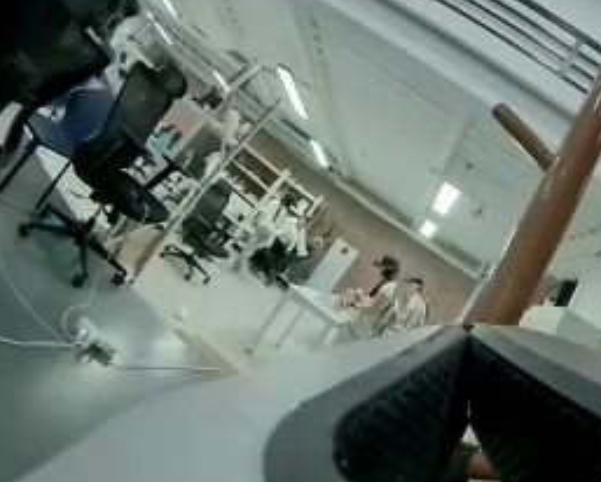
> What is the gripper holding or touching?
It seems to be touching or holding a brown, rod-like object with a peg sticking out of it.
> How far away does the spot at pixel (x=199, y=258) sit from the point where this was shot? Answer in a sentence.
The spot at pixel (x=199, y=258) is at a depth of 18.1 ft.
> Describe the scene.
This is a tilted view of a large, bright indoor workspace with ceiling lights, desks, frames and black office chairs on wheels. A couple of people are visible in the background, and a white power strip with cables lies on the floor to the left. Dark gripper parts and a brown, rod-like wooden-looking object fill the near right side.
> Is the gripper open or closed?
Closed or nearly closed
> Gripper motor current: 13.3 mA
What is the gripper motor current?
The gripper motor current is 13.3 mA.
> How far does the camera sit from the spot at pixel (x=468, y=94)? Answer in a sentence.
The range from the camera to the spot at pixel (x=468, y=94) is 7.2 ft.
